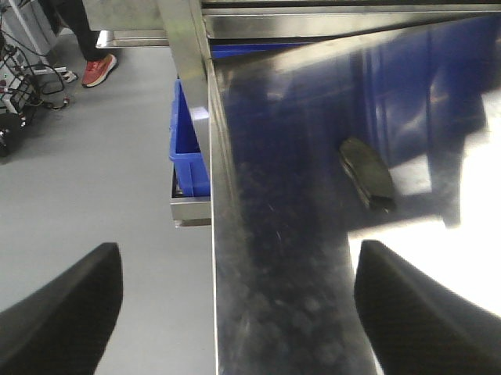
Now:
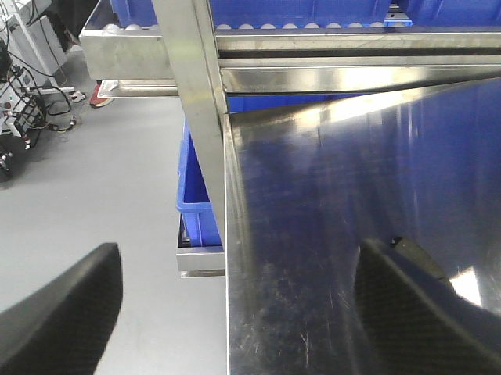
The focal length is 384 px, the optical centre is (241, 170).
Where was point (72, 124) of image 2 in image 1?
[65, 103]
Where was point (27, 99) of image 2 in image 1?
[21, 77]
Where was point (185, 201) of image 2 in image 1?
[177, 151]
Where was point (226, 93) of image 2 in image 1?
[209, 39]
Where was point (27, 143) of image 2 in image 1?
[23, 120]
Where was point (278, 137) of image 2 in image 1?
[255, 74]
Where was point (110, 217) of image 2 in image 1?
[107, 186]
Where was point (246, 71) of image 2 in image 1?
[226, 18]
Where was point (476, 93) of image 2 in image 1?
[421, 34]
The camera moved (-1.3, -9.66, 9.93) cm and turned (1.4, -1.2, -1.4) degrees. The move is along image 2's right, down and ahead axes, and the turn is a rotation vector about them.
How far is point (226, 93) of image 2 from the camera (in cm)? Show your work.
In image 1: (209, 39)
Lens distortion: small
Corrected for the turn = (209, 39) rotated by (-1.4, 1.2, 1.4) degrees = (220, 49)
Disparity in y = 49 - 93 = -44 px
Pixels from centre = 49 - 170 = -121 px
Depth = (focal length * move down - pixels from centre * move ahead) / disparity = (384 * (-9.66) - (-121) * 9.93) / (-44) = (-3709.44 - (-1201.53)) / (-44) = -2507.91 / (-44) = 57.0 cm
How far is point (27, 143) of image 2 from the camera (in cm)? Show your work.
In image 1: (23, 120)
Lens distortion: small
Corrected for the turn = (23, 120) rotated by (-1.4, 1.2, 1.4) degrees = (35, 125)
Disparity in y = 125 - 143 = -18 px
Pixels from centre = 125 - 170 = -45 px
Depth = (focal length * move down - pixels from centre * move ahead) / disparity = (384 * (-9.66) - (-45) * 9.93) / (-18) = (-3709.44 - (-446.85)) / (-18) = -3262.59 / (-18) = 181.3 cm
